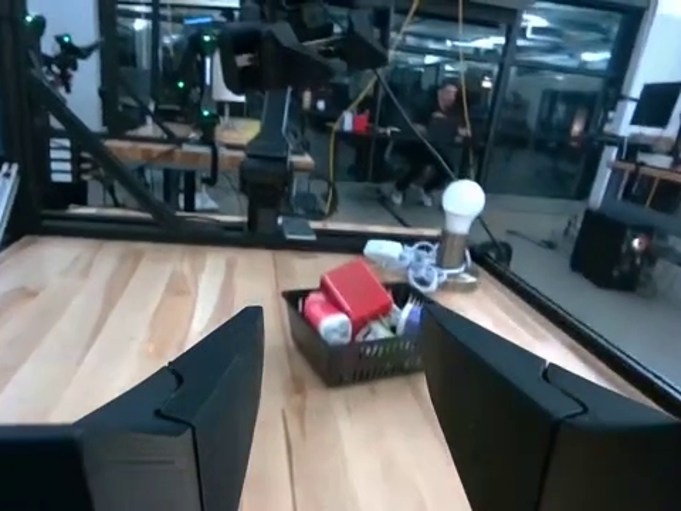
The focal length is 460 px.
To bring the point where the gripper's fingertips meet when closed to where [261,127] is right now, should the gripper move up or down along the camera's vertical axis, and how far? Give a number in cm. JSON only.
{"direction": "up", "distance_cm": 21.6}

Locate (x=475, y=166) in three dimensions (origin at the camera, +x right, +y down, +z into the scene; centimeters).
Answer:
(130.6, -86.3, 458.9)

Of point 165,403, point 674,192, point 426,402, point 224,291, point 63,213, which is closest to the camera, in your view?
point 165,403

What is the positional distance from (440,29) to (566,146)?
1.689 meters

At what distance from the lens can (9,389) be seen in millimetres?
348

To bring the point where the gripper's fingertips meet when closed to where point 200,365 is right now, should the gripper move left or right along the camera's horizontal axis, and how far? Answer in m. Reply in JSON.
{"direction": "left", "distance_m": 0.025}

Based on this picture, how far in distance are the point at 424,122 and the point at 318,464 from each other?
14.243 feet

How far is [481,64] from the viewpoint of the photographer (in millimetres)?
4301

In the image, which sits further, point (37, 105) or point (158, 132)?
point (158, 132)

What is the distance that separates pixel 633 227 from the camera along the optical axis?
3179mm

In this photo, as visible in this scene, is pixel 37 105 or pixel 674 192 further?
pixel 674 192

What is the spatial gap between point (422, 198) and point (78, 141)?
4171 mm

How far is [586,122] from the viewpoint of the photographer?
180.26 inches

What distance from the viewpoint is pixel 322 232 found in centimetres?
81.5

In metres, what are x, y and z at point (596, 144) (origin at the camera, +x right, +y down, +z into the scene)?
(2.265, -0.990, 4.239)

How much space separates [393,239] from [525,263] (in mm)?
3100

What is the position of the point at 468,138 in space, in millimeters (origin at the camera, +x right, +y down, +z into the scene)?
(1189, -1095, 4402)

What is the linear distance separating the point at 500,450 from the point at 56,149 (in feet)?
2.588

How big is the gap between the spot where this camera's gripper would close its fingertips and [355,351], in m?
0.292

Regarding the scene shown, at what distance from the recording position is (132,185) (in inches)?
26.93

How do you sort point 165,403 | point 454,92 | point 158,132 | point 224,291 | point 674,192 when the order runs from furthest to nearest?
point 454,92, point 674,192, point 158,132, point 224,291, point 165,403

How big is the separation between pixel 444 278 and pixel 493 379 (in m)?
0.612

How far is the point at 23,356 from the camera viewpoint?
1.278ft

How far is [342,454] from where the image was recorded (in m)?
0.341

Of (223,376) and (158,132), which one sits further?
(158,132)

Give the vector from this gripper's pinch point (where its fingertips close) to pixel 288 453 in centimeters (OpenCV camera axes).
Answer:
(-4.1, 12.6, 22.5)

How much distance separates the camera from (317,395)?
40.2 cm
